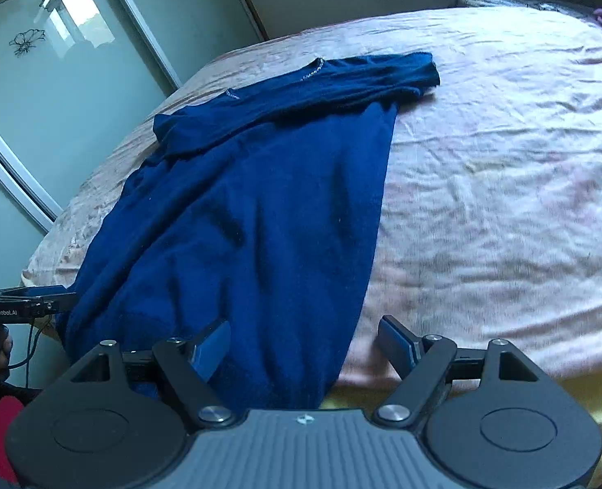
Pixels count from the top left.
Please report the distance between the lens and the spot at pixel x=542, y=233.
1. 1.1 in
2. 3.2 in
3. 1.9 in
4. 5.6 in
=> 4. 5.6 in
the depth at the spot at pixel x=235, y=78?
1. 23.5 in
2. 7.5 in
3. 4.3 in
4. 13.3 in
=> 1. 23.5 in
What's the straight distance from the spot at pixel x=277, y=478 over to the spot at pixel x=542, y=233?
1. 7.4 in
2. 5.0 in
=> 1. 7.4 in
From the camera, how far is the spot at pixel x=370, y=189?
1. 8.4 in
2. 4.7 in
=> 1. 8.4 in
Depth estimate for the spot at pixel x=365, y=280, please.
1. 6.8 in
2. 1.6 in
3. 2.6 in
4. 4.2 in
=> 1. 6.8 in
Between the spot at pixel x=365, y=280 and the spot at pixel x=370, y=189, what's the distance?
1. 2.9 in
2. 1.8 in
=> 1. 2.9 in
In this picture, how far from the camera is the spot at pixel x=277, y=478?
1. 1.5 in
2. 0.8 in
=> 1. 1.5 in
